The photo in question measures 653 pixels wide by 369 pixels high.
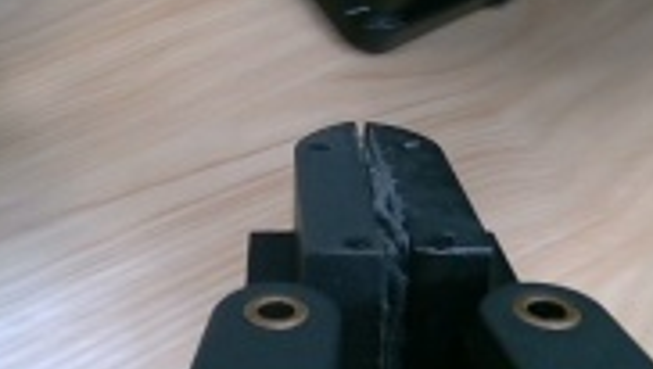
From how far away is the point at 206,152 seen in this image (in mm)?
206

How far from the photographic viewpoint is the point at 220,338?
0.07 metres

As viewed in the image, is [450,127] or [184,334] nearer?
[184,334]

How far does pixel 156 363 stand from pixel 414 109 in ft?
0.36

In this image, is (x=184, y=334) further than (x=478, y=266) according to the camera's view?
Yes

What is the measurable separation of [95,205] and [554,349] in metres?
0.14

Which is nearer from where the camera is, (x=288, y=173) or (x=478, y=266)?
(x=478, y=266)

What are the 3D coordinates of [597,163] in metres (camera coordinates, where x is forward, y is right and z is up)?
(0.259, 0.088, 0.007)

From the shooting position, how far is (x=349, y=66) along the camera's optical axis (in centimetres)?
23.8

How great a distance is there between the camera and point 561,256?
23.5cm

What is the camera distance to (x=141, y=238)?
18.9 centimetres

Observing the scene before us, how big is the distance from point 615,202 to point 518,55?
2.29 inches

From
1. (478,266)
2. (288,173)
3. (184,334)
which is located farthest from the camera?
(288,173)

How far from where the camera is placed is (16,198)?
18.1cm

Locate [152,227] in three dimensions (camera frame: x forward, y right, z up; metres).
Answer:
(0.191, -0.043, -0.011)

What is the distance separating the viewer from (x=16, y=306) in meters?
0.17

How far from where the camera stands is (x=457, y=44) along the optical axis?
26.0 centimetres

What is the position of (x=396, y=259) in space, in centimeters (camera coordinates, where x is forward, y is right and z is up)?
(8.5, 0.7, -0.8)

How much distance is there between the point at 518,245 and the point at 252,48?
97 mm

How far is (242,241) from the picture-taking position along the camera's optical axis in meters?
0.20

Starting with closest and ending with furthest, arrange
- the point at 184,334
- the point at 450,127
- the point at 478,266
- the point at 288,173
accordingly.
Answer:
the point at 478,266 → the point at 184,334 → the point at 288,173 → the point at 450,127

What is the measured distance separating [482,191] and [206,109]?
0.280ft

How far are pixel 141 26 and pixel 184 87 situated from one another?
0.073 feet
